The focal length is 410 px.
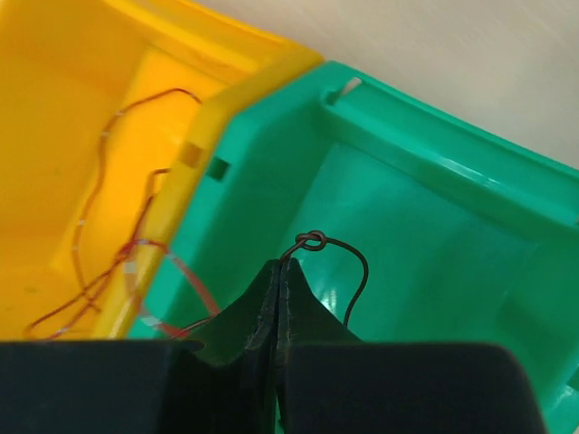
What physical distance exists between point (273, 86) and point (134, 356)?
0.130 metres

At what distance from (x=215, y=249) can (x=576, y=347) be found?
10.9cm

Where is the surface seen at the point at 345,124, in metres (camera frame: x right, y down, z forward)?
(0.022, -0.037, 0.163)

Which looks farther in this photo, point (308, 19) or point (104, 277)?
point (104, 277)

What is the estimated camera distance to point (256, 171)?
14.2cm

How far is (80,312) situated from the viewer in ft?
0.731

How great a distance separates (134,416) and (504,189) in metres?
0.141

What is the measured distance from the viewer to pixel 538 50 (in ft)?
0.559

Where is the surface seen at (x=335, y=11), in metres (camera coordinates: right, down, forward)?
(0.022, -0.100, 0.199)

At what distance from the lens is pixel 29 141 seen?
0.621ft

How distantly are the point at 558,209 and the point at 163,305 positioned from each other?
133 mm

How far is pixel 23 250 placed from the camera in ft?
0.694

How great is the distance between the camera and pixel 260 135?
13.3cm

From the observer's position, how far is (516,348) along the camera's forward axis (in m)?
0.138

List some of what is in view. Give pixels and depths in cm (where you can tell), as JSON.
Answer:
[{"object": "green bin", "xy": [451, 267], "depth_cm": 17.8}, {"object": "yellow bin", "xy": [46, 120], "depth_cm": 19.1}, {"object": "dark wire", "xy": [316, 241]}]

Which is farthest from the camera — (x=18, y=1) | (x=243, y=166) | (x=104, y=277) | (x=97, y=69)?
(x=104, y=277)

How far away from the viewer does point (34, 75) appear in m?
0.179

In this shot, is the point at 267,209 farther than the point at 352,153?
No
